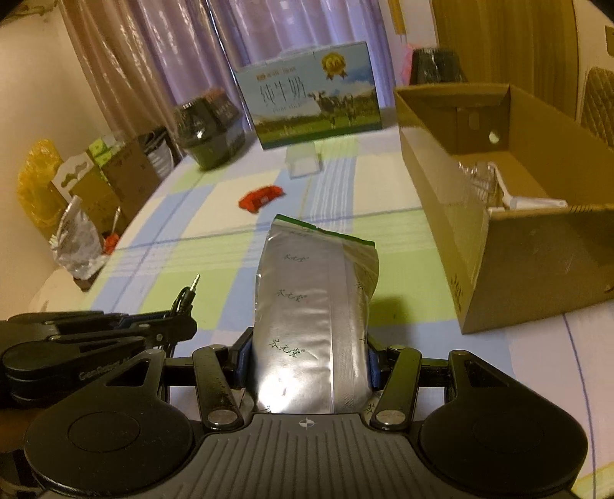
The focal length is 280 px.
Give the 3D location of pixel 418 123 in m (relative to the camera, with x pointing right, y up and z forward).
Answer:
(0.115, 0.147, 0.253)

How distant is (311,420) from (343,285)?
7.7 cm

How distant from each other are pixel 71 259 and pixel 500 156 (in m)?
1.440

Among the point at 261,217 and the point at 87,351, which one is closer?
the point at 87,351

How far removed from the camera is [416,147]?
297mm

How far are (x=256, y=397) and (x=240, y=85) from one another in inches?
23.45

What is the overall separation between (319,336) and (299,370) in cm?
1.6

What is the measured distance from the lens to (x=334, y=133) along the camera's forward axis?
566 mm

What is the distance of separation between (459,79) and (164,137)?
154.6 centimetres

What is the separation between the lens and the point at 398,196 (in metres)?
0.382

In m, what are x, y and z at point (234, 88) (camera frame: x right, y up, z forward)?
(-0.380, 0.949, 1.292)

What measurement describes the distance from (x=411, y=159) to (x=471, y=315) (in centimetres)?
23.7

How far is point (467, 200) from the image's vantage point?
0.166 meters

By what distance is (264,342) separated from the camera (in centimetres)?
11.2

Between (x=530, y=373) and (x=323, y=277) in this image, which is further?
(x=530, y=373)

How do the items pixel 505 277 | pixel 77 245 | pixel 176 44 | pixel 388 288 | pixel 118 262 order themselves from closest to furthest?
1. pixel 505 277
2. pixel 388 288
3. pixel 118 262
4. pixel 77 245
5. pixel 176 44

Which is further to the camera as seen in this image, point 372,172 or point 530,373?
point 372,172

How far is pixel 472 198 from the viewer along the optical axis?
0.508 feet

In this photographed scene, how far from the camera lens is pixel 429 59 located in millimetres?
388

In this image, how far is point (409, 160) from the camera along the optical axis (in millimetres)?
380

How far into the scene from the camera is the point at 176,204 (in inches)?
21.88

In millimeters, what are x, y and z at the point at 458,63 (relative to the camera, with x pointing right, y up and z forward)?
(290, 384, 388)

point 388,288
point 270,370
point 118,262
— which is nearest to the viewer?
point 270,370
